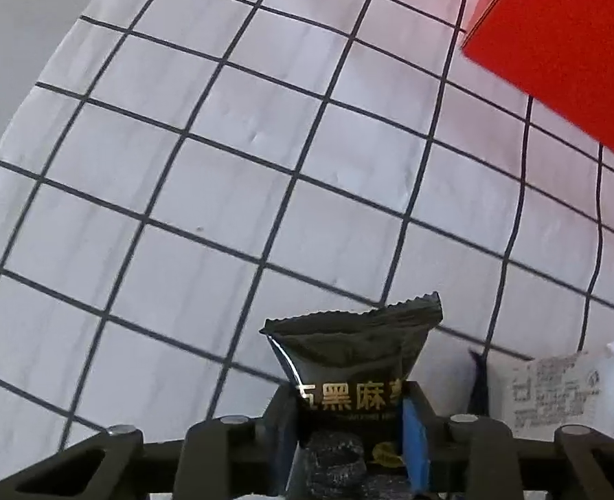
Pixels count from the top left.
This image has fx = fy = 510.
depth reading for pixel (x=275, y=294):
180 millimetres
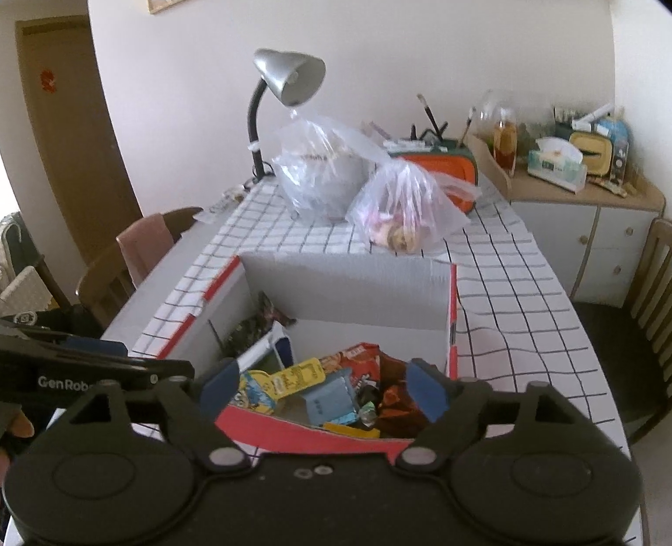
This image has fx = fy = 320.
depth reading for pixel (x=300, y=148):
646 millimetres
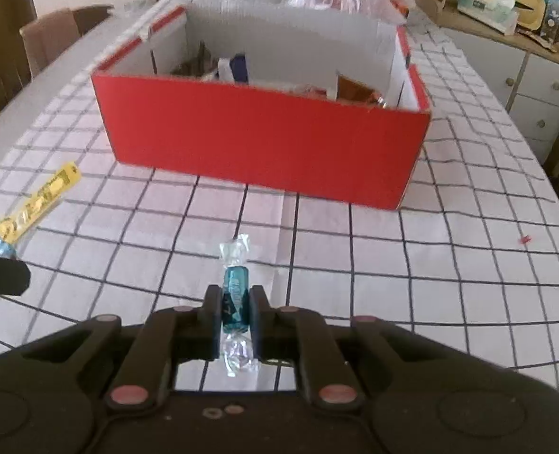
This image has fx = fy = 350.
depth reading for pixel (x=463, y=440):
43 millimetres
